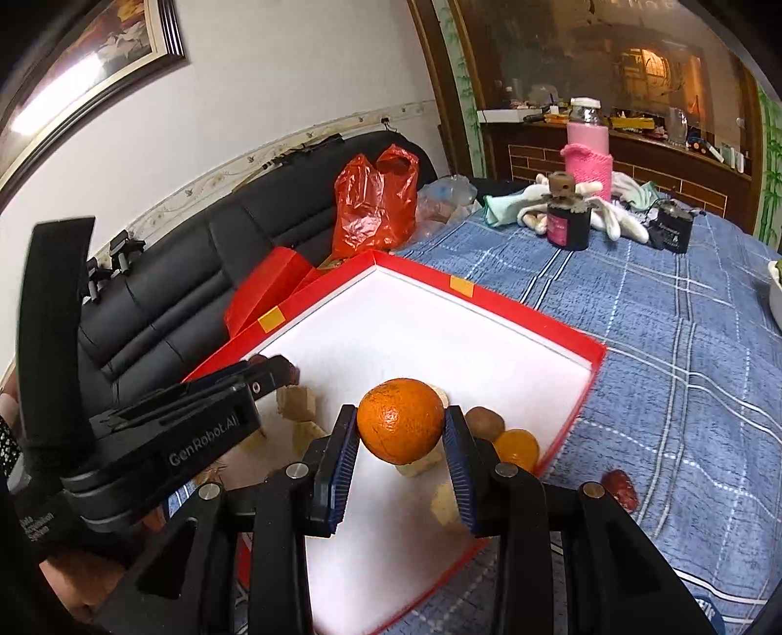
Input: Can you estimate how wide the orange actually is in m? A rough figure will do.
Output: 0.03 m
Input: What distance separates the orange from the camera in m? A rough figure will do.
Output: 0.10 m
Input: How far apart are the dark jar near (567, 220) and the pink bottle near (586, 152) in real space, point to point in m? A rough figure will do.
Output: 0.15 m
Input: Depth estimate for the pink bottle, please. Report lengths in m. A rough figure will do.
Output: 0.30 m
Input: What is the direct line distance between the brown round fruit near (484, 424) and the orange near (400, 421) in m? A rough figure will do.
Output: 0.08 m
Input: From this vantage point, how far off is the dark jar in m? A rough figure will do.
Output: 0.29 m
